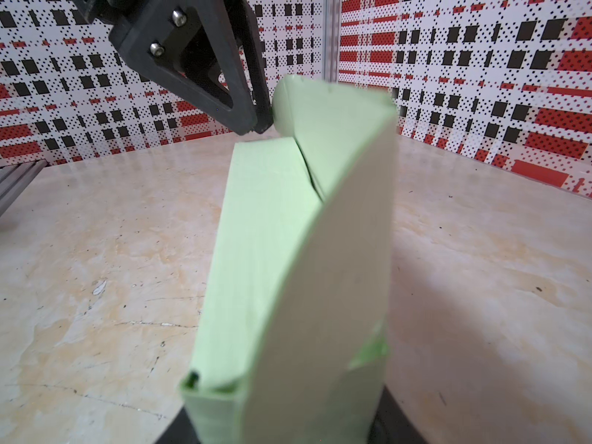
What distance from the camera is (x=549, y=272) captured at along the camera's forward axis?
0.765ft

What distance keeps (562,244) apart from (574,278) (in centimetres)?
4.9

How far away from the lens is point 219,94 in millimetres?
176

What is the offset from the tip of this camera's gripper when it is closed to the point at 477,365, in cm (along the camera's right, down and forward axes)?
(12.5, 4.0, 7.7)

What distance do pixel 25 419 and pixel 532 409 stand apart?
30.6 centimetres

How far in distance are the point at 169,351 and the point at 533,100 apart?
0.565 metres

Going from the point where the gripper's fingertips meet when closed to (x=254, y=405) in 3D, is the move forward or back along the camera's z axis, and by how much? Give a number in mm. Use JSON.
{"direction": "back", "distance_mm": 50}

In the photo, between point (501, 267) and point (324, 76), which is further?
point (324, 76)

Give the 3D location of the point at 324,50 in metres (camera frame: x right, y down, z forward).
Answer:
(0.078, -0.448, 0.691)

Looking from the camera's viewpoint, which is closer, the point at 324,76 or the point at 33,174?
the point at 33,174

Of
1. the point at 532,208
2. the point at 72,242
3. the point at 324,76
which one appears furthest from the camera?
the point at 324,76

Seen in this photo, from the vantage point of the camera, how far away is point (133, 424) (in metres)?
0.148

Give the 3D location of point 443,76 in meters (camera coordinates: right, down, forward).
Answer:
(0.284, -0.265, 0.489)

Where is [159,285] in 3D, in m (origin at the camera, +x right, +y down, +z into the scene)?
(-0.130, 0.056, 0.232)

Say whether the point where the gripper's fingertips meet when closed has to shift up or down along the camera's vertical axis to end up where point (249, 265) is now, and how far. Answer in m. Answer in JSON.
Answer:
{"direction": "up", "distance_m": 0.037}

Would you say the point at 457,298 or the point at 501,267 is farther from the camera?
the point at 501,267

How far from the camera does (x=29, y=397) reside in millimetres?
160

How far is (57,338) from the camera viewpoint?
19.3 cm

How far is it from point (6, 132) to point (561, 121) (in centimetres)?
97.2

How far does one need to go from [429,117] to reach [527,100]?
0.532 feet

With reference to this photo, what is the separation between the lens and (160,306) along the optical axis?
0.213 meters

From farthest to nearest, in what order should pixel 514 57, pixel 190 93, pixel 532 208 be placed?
pixel 514 57 → pixel 532 208 → pixel 190 93

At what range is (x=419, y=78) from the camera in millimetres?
531

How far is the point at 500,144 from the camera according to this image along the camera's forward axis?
0.446m

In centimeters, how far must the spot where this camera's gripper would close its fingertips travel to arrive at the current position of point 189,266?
18.8

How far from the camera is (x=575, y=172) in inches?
14.86

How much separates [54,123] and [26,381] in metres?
0.553
